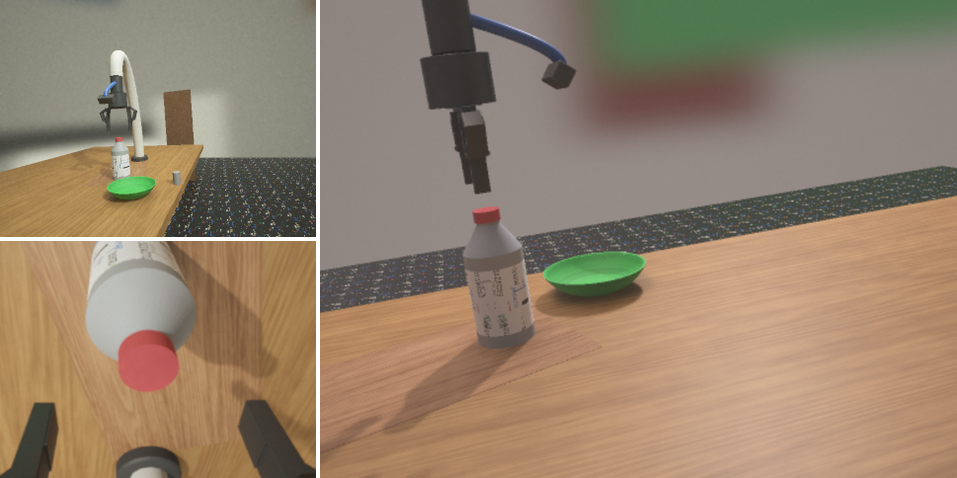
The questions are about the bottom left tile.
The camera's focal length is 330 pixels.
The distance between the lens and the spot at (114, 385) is 37.1 cm.
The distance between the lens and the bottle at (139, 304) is 17.2 cm.
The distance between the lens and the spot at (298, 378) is 39.9 cm.
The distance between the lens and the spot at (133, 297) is 17.4 cm.
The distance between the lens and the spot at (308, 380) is 40.3 cm.
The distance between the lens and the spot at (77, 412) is 39.1 cm.
